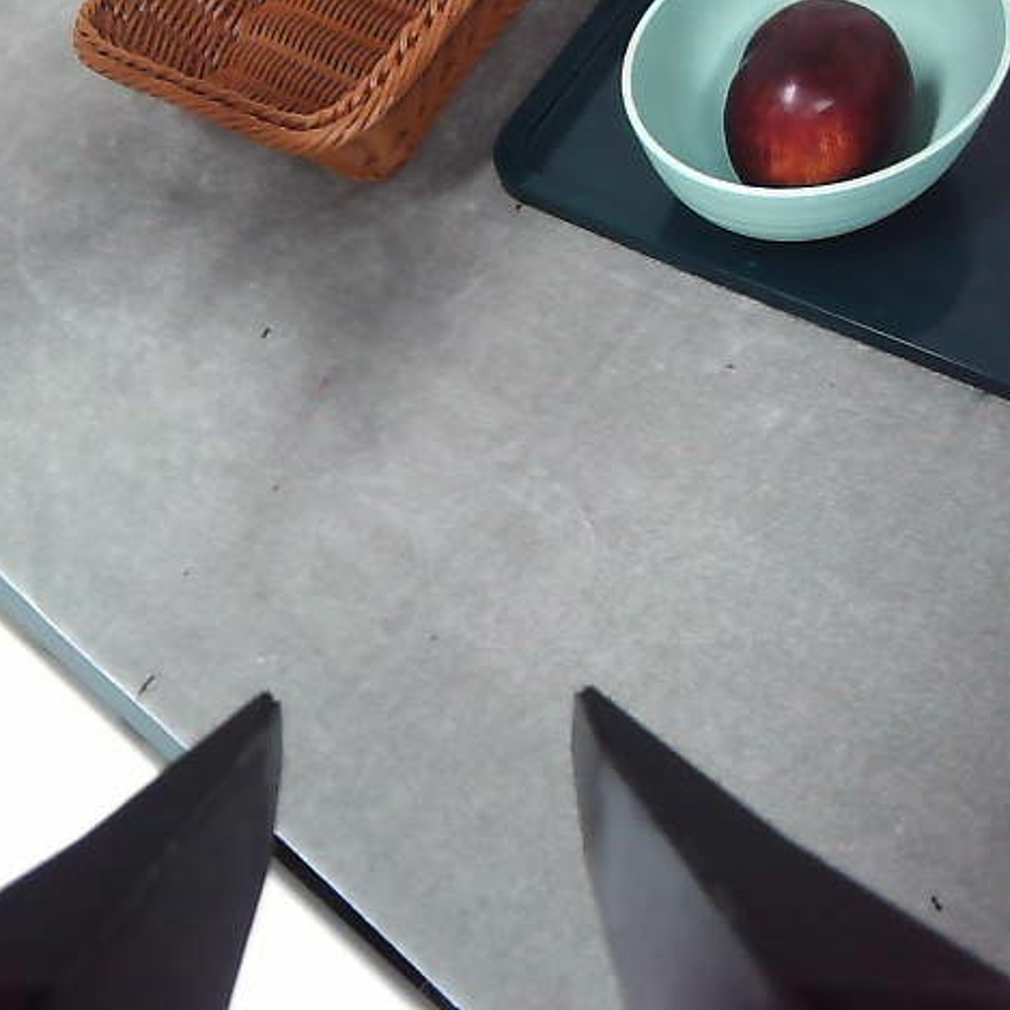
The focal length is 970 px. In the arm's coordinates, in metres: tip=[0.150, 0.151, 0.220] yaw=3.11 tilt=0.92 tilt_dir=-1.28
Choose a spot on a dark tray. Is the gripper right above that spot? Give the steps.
Dark tray: pixel (972, 287)
Where the gripper would land: (672, 886)
Gap right in the image ≈ 0.119 m
Gap up in the image ≈ 0.183 m
Image right, in the arm's axes = (cos(yaw), sin(yaw)) = (cos(3.11), sin(3.11)) = (-1.000, 0.032)
Image up, in the arm's axes = (-sin(yaw), cos(yaw)) = (-0.032, -1.000)
Move = gap right × image right + gap up × image up = 0.119 × (-1.000, 0.032) + 0.183 × (-0.032, -1.000) = (-0.125, -0.179) m
Goal = tip + move = (0.150, 0.151) + (-0.125, -0.179) = (0.025, -0.028) m
Length of the move = √((-0.125)² + (-0.179)²) = 0.218 m
Lined up (within 0.02 m)? 0.218 ≥ 0.02, so no
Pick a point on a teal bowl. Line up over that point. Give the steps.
Teal bowl: pixel (952, 20)
Where the gripper would land: (672, 886)
Gap right in the image ≈ 0.128 m
Gap up in the image ≈ 0.260 m
Image right, in the arm's axes = (cos(yaw), sin(yaw)) = (cos(3.11), sin(3.11)) = (-1.000, 0.032)
Image up, in the arm's axes = (-sin(yaw), cos(yaw)) = (-0.032, -1.000)
Move = gap right × image right + gap up × image up = 0.128 × (-1.000, 0.032) + 0.260 × (-0.032, -1.000) = (-0.136, -0.256) m
Goal = tip + move = (0.150, 0.151) + (-0.136, -0.256) = (0.014, -0.105) m
Length of the move = √((-0.136)² + (-0.256)²) = 0.290 m
Lined up before the move (within 0.02 m)? 0.290 ≥ 0.02, so no
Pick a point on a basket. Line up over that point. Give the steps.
Basket: pixel (334, 72)
Where the gripper would land: (672, 886)
Gap right in the image ≈ -0.114 m
Gap up in the image ≈ 0.361 m
Image right, in the arm's axes = (cos(yaw), sin(yaw)) = (cos(3.11), sin(3.11)) = (-1.000, 0.032)
Image up, in the arm's axes = (-sin(yaw), cos(yaw)) = (-0.032, -1.000)
Move = gap right × image right + gap up × image up = -0.114 × (-1.000, 0.032) + 0.361 × (-0.032, -1.000) = (0.102, -0.365) m
Goal = tip + move = (0.150, 0.151) + (0.102, -0.365) = (0.252, -0.214) m
Length of the move = √(0.102² + (-0.365)²) = 0.379 m
Lined up before the move (within 0.02 m)? 0.379 ≥ 0.02, so no
